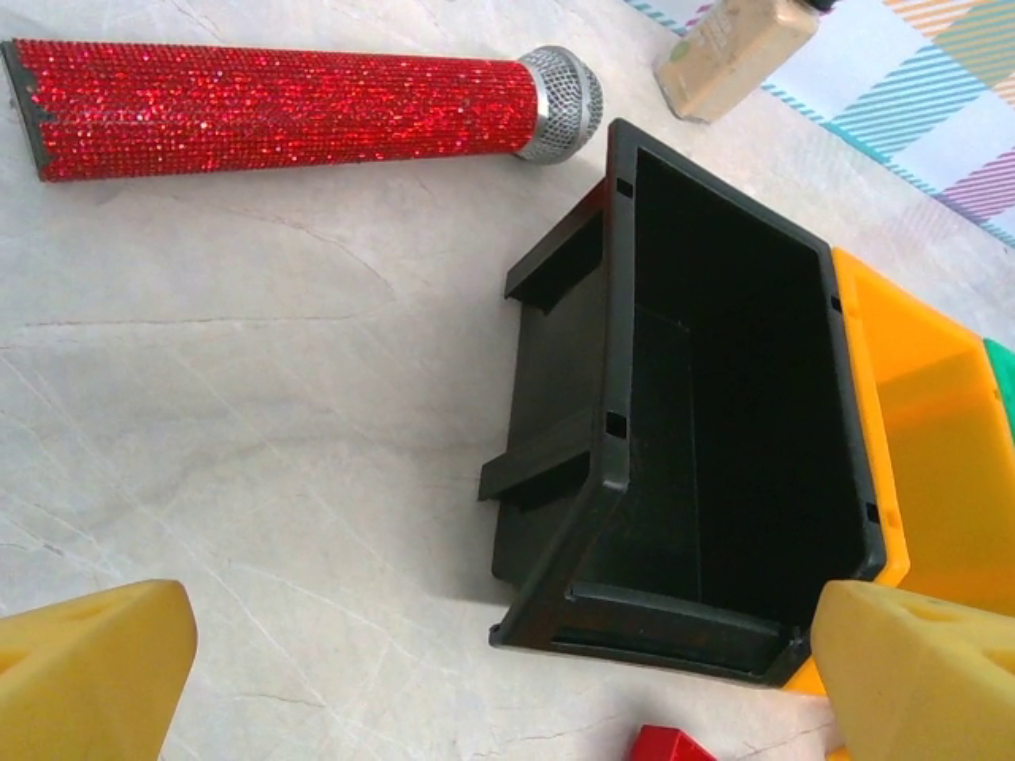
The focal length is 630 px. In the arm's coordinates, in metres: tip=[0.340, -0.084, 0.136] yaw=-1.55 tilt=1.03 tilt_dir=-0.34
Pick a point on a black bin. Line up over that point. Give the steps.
Black bin: at (571, 397)
Spot straight below the gripper: (301, 661)
Gap right in the image ≈ 0.062 m
Gap up in the image ≈ 0.078 m
Image right, in the arm's axes = (cos(yaw), sin(yaw)) = (cos(-1.55), sin(-1.55)) = (0.021, -1.000)
Image up, in the arm's axes = (-sin(yaw), cos(yaw)) = (1.000, 0.021)
Move = gap right × image right + gap up × image up = 0.062 × (0.021, -1.000) + 0.078 × (1.000, 0.021) = (0.079, -0.060) m
Target = tip + move = (0.340, -0.084) + (0.079, -0.060) = (0.419, -0.144) m
Length of the move = √(0.079² + (-0.060)²) = 0.099 m
Already lined up (within 0.02 m)? 0.099 ≥ 0.02, so no
